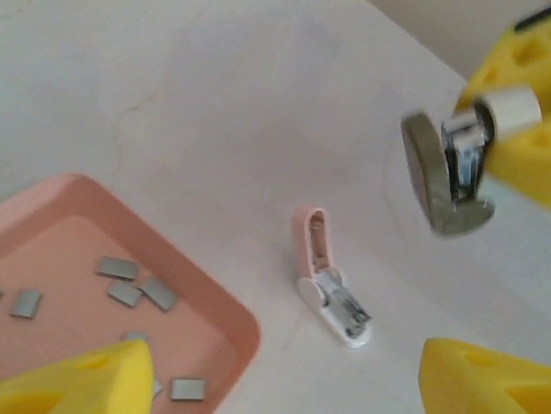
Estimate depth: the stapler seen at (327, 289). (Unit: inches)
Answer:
It's about 12.7 in away.
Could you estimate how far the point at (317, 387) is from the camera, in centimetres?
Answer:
The depth is 30.1 cm.
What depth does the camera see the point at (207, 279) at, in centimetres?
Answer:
I'd estimate 28.2 cm.
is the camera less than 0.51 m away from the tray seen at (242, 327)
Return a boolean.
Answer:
true
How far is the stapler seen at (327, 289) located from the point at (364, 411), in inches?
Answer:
That's roughly 3.4 in.
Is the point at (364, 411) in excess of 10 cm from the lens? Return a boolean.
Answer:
true
